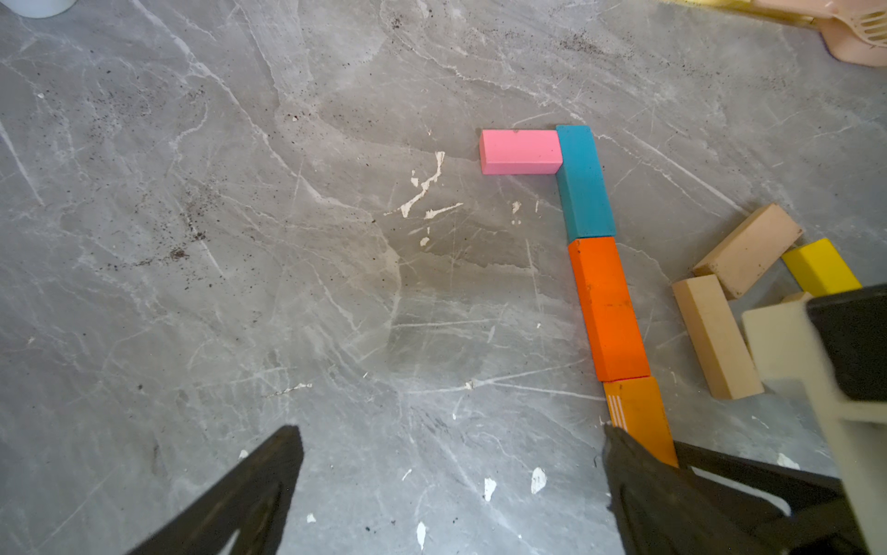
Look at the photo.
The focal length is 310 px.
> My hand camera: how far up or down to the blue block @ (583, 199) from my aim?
Up 2.7 cm
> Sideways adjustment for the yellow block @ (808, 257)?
Right 27.2 cm
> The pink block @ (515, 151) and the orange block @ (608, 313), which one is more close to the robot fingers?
The orange block
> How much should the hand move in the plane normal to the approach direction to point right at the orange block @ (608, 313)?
Right 10.7 cm, then down 2.9 cm
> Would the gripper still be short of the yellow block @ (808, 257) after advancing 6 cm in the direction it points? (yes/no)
Yes
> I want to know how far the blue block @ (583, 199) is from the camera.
22.8 cm
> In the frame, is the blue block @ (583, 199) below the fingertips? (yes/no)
No
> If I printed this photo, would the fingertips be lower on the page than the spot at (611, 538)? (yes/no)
No
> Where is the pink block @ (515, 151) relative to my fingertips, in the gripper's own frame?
Right 5.3 cm, then up 5.6 cm, then forward 18.4 cm
